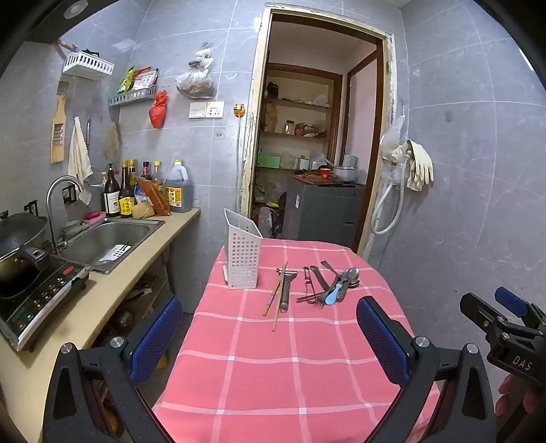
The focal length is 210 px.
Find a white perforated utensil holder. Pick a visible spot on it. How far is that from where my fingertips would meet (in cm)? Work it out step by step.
Where the fingertips would meet: pixel (269, 291), depth ≈ 13.1 cm
White perforated utensil holder: pixel (243, 237), depth ≈ 43.9 cm
Ahead = object depth − fingertip depth = 43.9 − 13.1 = 30.8 cm
Right of the fingertips ≈ -5.5 cm
Down from the fingertips ≈ -3.4 cm
Total distance = √(ahead² + right² + down²) = √(30.8² + (-5.5)² + (-3.4)²) = 31.5 cm
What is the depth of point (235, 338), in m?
0.342
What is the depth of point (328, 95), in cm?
192.1
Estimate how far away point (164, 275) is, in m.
1.035
